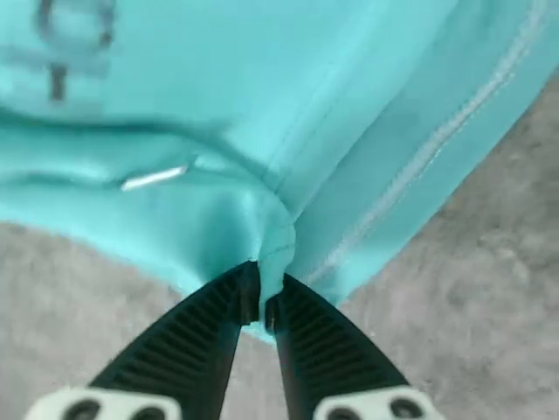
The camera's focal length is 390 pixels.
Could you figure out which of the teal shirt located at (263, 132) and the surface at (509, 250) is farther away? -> surface at (509, 250)
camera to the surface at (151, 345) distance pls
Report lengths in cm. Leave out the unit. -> 9.1
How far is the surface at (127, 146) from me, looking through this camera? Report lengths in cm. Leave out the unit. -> 11.1
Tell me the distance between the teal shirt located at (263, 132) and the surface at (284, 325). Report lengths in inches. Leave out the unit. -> 2.1
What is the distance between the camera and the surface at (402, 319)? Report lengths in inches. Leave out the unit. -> 6.2
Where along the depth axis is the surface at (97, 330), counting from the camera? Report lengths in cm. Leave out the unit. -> 17.2
